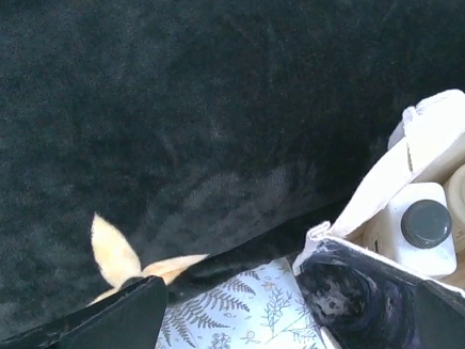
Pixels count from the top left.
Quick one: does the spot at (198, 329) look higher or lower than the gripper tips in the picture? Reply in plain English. In the picture, the spot at (198, 329) appears lower than the gripper tips.
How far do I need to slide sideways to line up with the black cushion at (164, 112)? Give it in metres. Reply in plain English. The side offset from the fingertips to the black cushion at (164, 112) works out to 0.084 metres to the left.
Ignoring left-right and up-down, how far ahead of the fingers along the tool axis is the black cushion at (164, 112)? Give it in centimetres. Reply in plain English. Moving straight along its axis, the tool tip reaches the level of the black cushion at (164, 112) after 16.2 centimetres.
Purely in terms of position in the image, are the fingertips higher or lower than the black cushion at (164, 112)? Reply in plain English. The fingertips are lower in the image.
